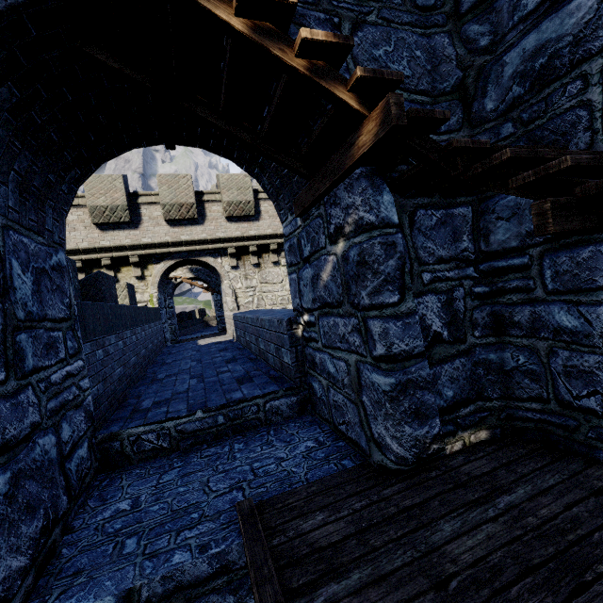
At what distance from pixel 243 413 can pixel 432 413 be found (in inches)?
102

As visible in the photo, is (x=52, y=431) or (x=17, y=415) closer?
(x=17, y=415)

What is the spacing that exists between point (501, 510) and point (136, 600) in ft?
8.82

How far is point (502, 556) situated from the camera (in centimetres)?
188

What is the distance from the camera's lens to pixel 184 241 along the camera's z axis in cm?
1296

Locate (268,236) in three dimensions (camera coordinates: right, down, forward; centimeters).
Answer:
(-158, -309, 1422)

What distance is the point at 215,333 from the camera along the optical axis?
2141 centimetres

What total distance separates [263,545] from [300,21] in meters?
4.25

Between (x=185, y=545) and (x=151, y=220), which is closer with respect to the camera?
(x=185, y=545)

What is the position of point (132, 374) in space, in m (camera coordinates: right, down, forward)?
(-3.49, 1.51, 6.22)

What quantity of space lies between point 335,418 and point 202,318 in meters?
28.3

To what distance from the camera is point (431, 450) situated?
266 centimetres

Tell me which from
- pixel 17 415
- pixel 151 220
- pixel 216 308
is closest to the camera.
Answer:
pixel 17 415

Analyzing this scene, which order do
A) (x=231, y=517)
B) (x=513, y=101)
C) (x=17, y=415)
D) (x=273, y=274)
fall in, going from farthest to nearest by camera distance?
1. (x=273, y=274)
2. (x=513, y=101)
3. (x=231, y=517)
4. (x=17, y=415)

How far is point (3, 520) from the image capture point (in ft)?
6.43

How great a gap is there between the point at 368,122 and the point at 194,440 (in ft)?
13.5

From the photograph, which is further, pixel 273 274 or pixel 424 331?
pixel 273 274

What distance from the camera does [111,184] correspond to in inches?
460

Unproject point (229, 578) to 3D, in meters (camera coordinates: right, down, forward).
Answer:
(-0.55, 2.12, 2.30)

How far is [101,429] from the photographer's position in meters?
3.91

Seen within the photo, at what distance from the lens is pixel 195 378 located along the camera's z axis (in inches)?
240

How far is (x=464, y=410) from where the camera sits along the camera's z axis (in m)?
3.12

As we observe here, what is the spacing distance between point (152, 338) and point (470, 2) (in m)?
10.1
